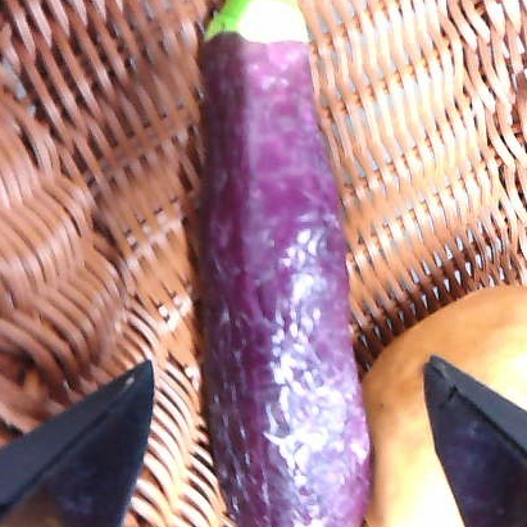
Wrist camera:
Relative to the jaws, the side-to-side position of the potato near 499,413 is 3.3 cm right.
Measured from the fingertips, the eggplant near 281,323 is 3.5 cm away.
